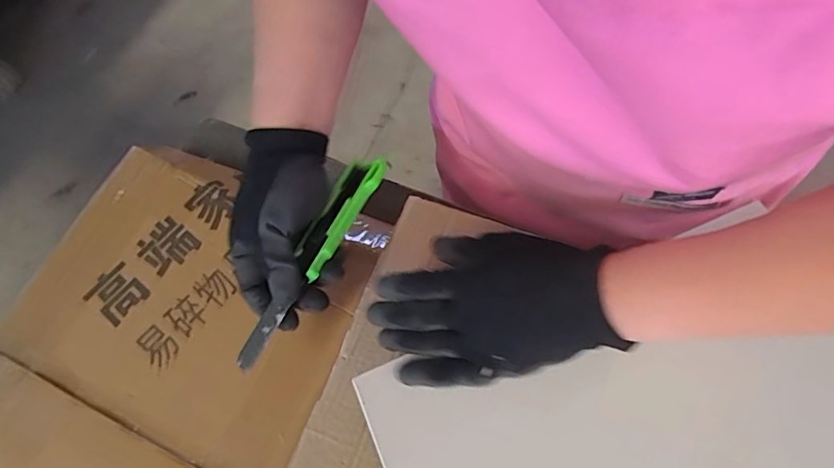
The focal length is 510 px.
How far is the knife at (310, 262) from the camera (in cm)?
40.1
